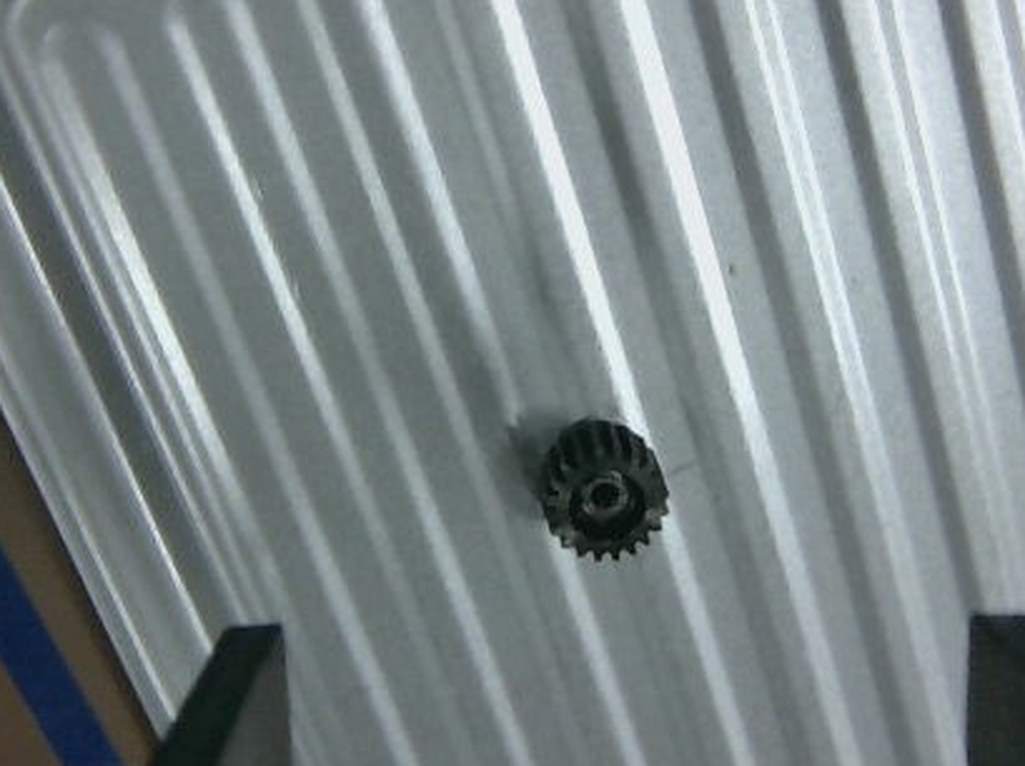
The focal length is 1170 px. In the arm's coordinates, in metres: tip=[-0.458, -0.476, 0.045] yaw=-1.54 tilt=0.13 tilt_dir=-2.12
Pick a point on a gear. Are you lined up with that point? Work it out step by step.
Gear: at (605, 491)
Spot straight below the gripper: (580, 532)
Error right in the image ≈ 0.004 m
Error up in the image ≈ 0.005 m
Image right, in the arm's axes = (cos(yaw), sin(yaw)) = (cos(-1.54), sin(-1.54)) = (0.031, -1.000)
Image up, in the arm's axes = (-sin(yaw), cos(yaw)) = (1.000, 0.031)
Move = error right × image right + error up × image up = 0.004 × (0.031, -1.000) + 0.005 × (1.000, 0.031) = (0.005, -0.004) m
Target = tip + move = (-0.458, -0.476) + (0.005, -0.004) = (-0.453, -0.480) m
Distance to move = √(0.005² + (-0.004)²) = 0.006 m
Lined up (within 0.02 m)? 0.006 < 0.02, so yes
